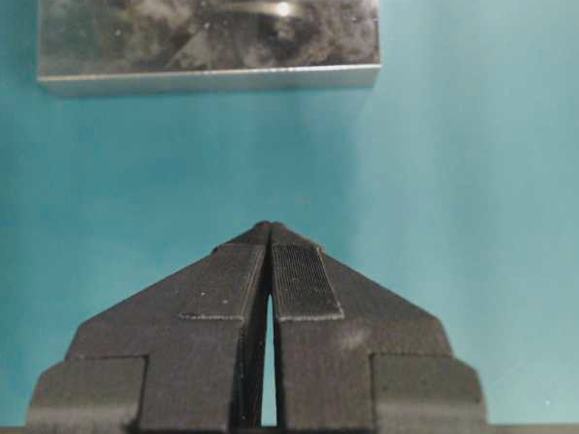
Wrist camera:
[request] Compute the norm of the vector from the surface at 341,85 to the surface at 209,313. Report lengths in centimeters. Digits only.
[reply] 20.2
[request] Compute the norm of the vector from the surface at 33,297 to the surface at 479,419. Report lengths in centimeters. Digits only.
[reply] 23.9
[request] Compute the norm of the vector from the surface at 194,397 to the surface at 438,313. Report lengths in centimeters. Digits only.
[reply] 20.6
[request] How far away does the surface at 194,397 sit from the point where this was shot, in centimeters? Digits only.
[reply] 7.8
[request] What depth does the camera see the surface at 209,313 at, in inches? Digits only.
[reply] 3.7
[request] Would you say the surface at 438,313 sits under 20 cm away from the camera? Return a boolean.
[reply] false
